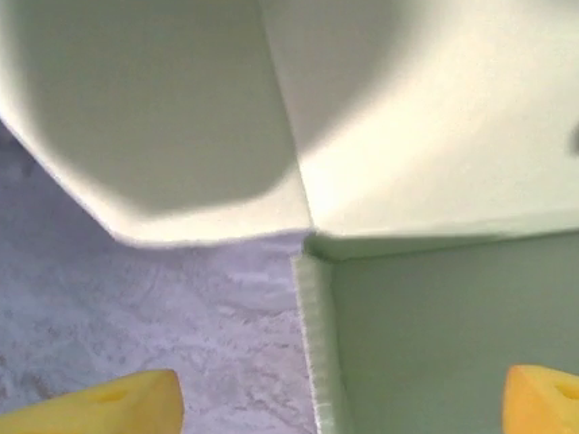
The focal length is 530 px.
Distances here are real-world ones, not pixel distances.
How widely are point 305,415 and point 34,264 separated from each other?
103mm

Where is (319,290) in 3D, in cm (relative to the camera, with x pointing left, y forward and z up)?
(-0.8, 13.7, -1.9)

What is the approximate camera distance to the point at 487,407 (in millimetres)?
159

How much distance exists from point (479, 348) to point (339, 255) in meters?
0.052

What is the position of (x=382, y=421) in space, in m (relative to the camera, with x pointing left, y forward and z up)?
(-0.029, 0.163, -0.063)

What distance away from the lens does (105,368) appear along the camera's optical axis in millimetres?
177

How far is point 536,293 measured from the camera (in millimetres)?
160

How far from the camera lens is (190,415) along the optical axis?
172 millimetres

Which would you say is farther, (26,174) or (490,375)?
(26,174)

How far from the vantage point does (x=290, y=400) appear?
0.168 metres

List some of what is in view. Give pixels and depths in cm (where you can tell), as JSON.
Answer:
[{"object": "pale green paper box", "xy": [501, 117]}, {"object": "marbled bench", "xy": [41, 293], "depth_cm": 18.4}]

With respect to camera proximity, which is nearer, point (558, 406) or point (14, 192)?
point (558, 406)

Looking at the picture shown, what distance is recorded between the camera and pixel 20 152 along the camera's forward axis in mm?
191

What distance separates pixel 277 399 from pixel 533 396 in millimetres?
104

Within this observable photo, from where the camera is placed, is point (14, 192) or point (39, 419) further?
point (14, 192)

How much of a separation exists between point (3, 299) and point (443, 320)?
0.477 feet

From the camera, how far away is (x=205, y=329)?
17.4 cm

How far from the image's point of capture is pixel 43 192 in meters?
0.188
